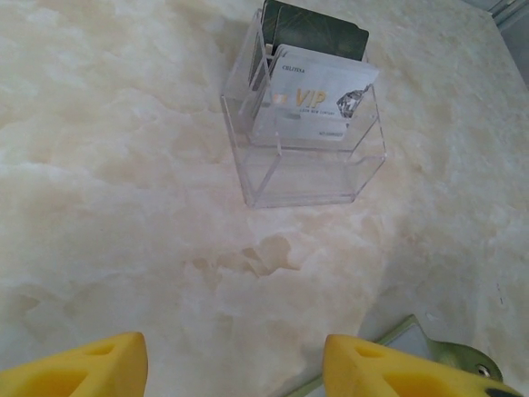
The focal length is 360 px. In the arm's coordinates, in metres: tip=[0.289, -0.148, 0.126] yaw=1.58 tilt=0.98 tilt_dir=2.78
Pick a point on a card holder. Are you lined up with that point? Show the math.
Card holder: at (304, 173)
Going straight down, the gripper lands at: (131, 367)
Offset right in the image: about 0.117 m
Offset up in the image: about 0.148 m
Image right, in the arm's axes = (cos(yaw), sin(yaw)) = (cos(1.58), sin(1.58)) = (-0.009, 1.000)
Image up, in the arm's axes = (-sin(yaw), cos(yaw)) = (-1.000, -0.009)
Move = offset right * image right + offset up * image up = 0.117 * (-0.009, 1.000) + 0.148 * (-1.000, -0.009) = (-0.149, 0.116) m
Target = tip + move = (0.289, -0.148) + (-0.149, 0.116) = (0.140, -0.032) m
Distance to move = sqrt((-0.149)^2 + 0.116^2) = 0.189 m
Lined up (within 0.02 m)? 0.189 >= 0.02, so no
